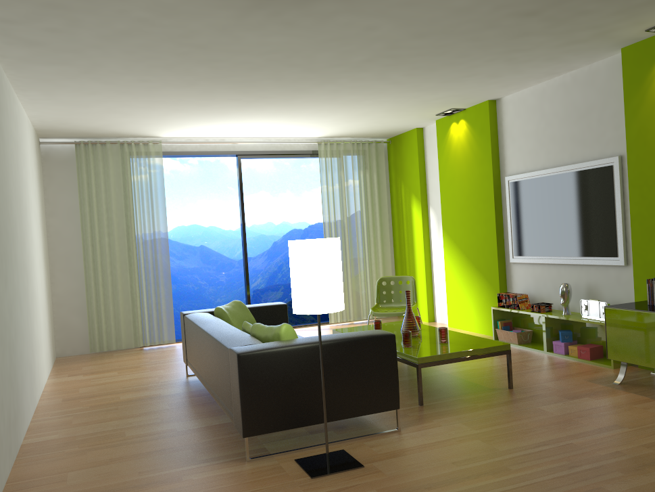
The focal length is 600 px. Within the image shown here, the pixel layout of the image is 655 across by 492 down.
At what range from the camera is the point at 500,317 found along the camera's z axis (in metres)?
6.49

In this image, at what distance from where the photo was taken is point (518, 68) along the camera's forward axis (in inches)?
210

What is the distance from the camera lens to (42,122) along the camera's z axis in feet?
20.8

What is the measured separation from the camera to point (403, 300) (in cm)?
672

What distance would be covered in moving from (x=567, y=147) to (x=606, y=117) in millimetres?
517

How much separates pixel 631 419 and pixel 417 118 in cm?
460

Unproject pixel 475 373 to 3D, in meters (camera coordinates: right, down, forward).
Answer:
(1.27, 1.09, 5.11)

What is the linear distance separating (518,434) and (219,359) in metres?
1.94

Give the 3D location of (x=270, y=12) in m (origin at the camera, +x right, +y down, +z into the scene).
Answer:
(-0.35, -1.42, 3.66)

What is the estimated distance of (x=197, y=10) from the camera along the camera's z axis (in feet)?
11.7

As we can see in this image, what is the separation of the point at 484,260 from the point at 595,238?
161 centimetres

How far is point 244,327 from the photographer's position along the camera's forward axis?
4395 millimetres

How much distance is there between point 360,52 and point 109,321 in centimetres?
471

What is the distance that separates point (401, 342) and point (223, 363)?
5.51 feet

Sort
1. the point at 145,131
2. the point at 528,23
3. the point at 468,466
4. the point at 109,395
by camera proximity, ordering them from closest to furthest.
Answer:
the point at 468,466 < the point at 528,23 < the point at 109,395 < the point at 145,131

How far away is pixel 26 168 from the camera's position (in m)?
5.56

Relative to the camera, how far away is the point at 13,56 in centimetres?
418

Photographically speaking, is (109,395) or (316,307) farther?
(109,395)

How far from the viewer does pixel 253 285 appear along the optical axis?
14.4m

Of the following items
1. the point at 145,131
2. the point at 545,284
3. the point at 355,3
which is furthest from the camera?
the point at 145,131

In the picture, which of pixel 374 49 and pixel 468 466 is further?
pixel 374 49

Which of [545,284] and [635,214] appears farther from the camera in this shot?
[545,284]

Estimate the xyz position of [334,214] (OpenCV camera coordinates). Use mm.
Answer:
(96, -447, 8441)
